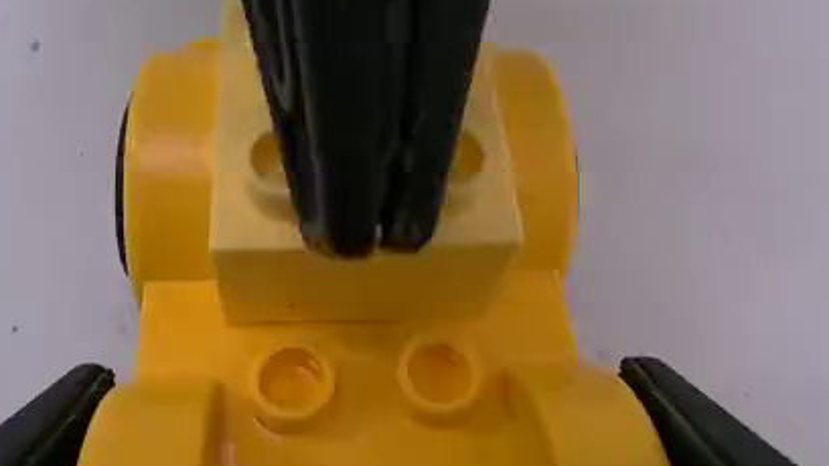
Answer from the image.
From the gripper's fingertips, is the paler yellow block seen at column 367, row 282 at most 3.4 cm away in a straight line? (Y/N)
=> Y
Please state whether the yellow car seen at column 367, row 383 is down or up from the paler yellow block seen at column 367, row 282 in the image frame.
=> Down
